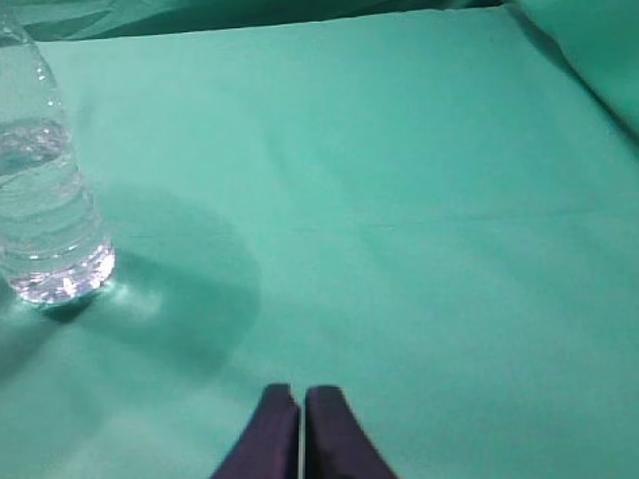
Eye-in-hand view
the surface at 488,24-the surface at 233,124 closer to camera ... The surface at 233,124.
the surface at 574,428 vs the surface at 458,319 closest ... The surface at 574,428.
depth of the surface at 410,266 ... 338 mm.
lens-to-surface at 14,319 distance ... 333 mm.
distance between the surface at 574,428 and the surface at 410,266 ... 113 mm.
the surface at 400,300 distance from lens ... 319 mm.
